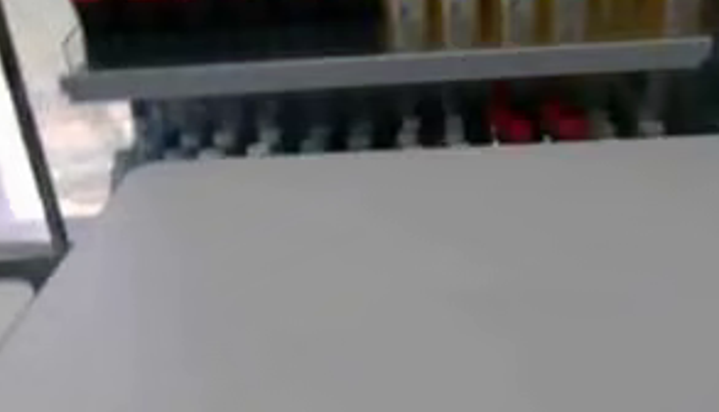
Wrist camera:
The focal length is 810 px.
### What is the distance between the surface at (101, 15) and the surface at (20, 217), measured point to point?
Just about 102.0 centimeters.

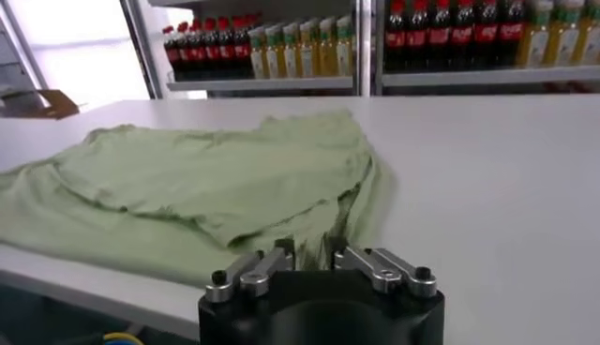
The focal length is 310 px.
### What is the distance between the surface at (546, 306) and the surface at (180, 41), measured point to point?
Just about 148.0 centimeters.

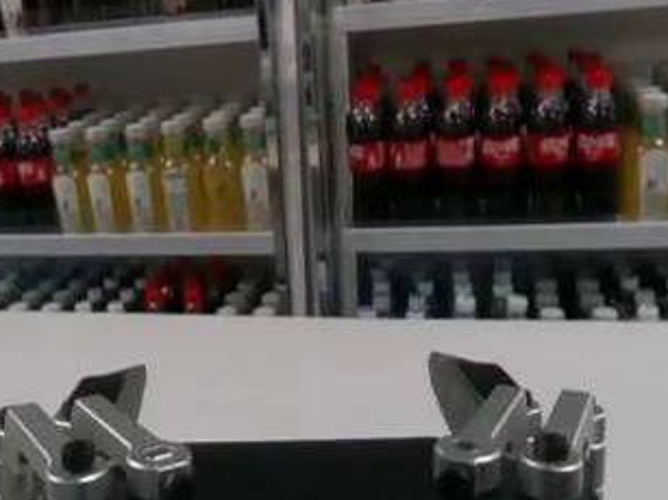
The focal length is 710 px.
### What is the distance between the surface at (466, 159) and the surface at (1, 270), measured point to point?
Just about 101.4 centimeters.

